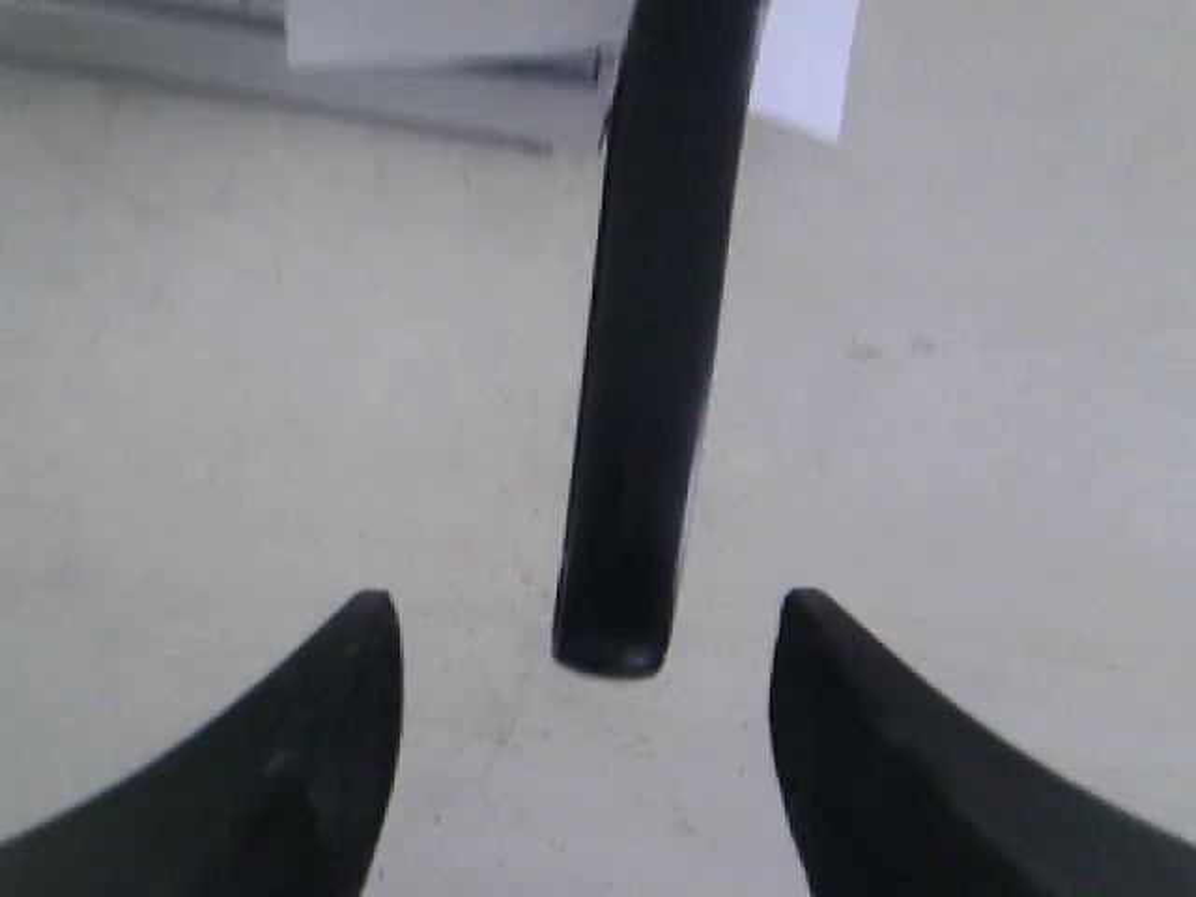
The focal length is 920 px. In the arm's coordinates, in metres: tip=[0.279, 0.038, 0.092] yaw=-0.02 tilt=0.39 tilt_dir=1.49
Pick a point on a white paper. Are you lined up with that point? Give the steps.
White paper: at (825, 28)
Going straight down, the gripper lands at: (572, 551)
Error right in the image: about 0.046 m
Error up in the image: about 0.109 m
Image right, in the arm's axes = (cos(yaw), sin(yaw)) = (cos(-0.02), sin(-0.02)) = (1.000, -0.020)
Image up, in the arm's axes = (-sin(yaw), cos(yaw)) = (0.020, 1.000)
Move = error right * image right + error up * image up = 0.046 * (1.000, -0.020) + 0.109 * (0.020, 1.000) = (0.048, 0.108) m
New position = tip + move = (0.279, 0.038) + (0.048, 0.108) = (0.327, 0.146) m
Length of the move = sqrt(0.048^2 + 0.108^2) = 0.118 m
Lined up (within 0.02 m)? 0.118 >= 0.02, so no
